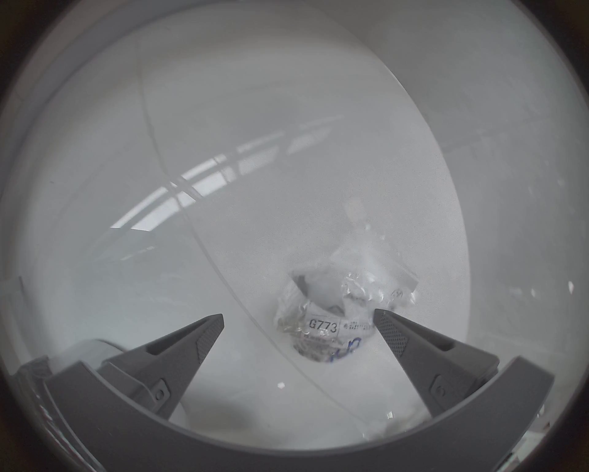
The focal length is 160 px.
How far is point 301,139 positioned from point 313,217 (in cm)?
8.8

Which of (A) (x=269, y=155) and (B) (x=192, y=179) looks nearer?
(B) (x=192, y=179)

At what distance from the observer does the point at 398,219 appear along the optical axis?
199 mm

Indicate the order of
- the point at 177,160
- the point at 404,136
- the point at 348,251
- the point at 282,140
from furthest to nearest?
the point at 404,136 → the point at 348,251 → the point at 282,140 → the point at 177,160

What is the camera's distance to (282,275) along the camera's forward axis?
0.532ft

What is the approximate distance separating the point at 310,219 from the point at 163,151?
171 millimetres

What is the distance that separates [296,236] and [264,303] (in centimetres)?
7.6

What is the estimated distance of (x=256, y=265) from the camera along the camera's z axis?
151 millimetres

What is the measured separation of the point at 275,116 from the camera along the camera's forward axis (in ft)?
0.498

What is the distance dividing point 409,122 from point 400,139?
0.073 meters

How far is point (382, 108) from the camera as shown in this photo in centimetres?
19.8

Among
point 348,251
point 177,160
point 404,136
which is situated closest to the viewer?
point 177,160

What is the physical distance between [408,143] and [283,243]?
271mm

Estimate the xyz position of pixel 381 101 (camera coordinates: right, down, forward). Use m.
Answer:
(0.147, -0.228, 0.198)

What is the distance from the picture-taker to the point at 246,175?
0.145 m

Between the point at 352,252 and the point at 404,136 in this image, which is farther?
the point at 404,136

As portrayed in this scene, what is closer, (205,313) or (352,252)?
(205,313)

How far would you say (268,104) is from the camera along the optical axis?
0.489 ft

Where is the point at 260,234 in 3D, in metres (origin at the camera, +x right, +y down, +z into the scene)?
(-0.032, -0.002, 0.151)

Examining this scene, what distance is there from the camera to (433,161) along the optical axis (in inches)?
9.20

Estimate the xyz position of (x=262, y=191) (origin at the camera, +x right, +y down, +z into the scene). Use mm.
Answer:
(-31, -43, 150)

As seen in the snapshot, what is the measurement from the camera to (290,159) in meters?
0.156

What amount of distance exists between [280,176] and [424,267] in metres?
0.268
